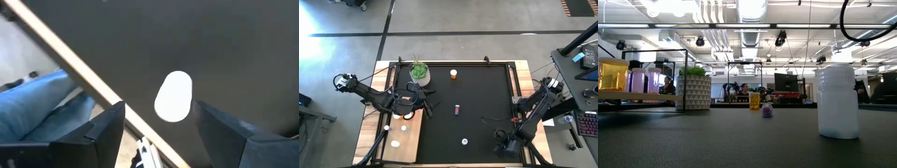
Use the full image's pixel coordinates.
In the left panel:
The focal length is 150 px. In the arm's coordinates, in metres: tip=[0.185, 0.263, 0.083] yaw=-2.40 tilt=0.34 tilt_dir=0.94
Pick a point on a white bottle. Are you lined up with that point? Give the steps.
White bottle: pixel (173, 97)
Where the gripper would land: (172, 87)
Offset right in the image ≈ 0.003 m
Offset up in the image ≈ -0.004 m
Image right, in the arm's axes = (cos(yaw), sin(yaw)) = (cos(-2.40), sin(-2.40)) = (-0.737, -0.675)
Image up, in the arm's axes = (-sin(yaw), cos(yaw)) = (0.675, -0.737)
Move = offset right · image right + offset up · image up = 0.003 · (-0.737, -0.675) + (-0.004) · (0.675, -0.737) = (-0.005, 0.001) m
New position = tip + move = (0.185, 0.263) + (-0.005, 0.001) = (0.180, 0.264) m
Distance to move = √((-0.005)² + 0.001²) = 0.005 m
Lined up (within 0.02 m)? 0.005 < 0.02, so yes
